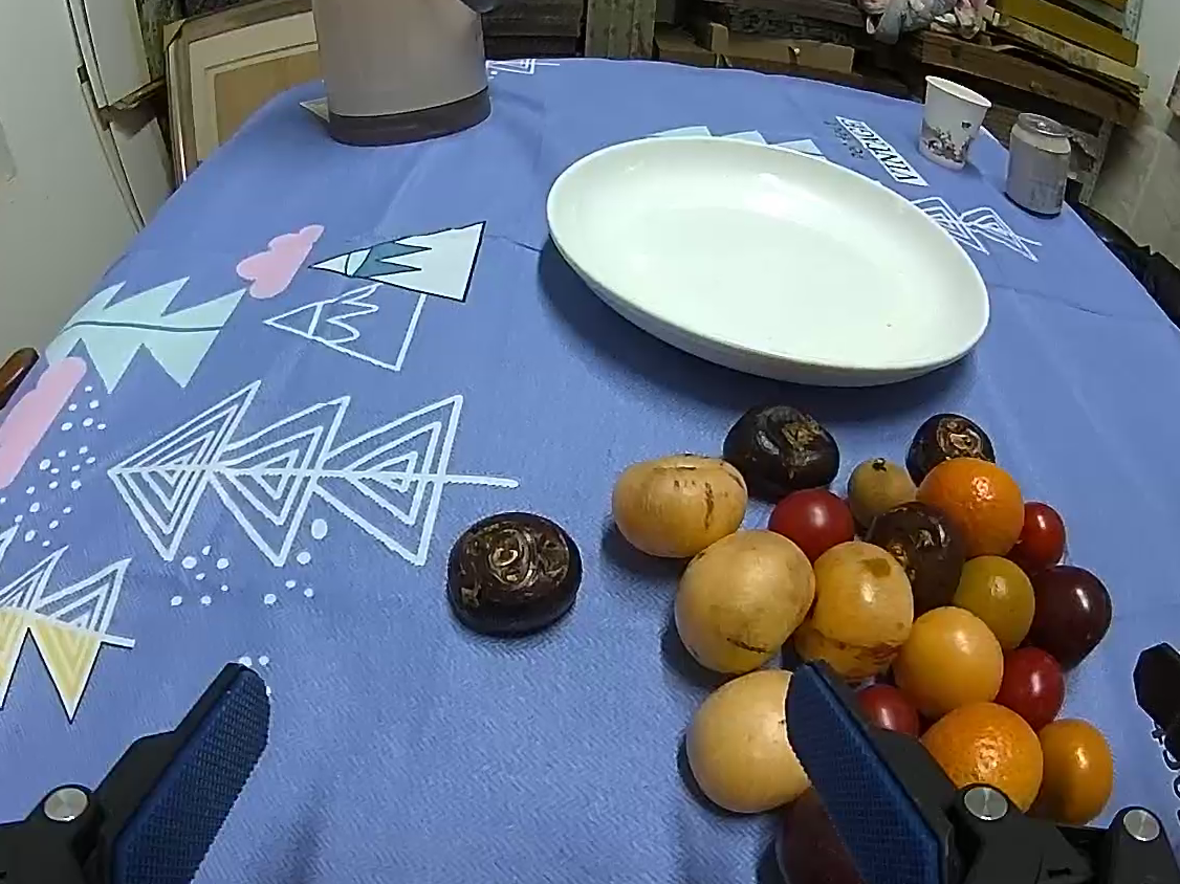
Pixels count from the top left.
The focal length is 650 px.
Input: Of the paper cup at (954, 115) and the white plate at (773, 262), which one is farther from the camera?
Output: paper cup
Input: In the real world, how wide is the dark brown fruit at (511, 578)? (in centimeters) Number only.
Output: 4.3
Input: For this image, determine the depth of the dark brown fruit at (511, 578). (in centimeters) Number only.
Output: 20.2
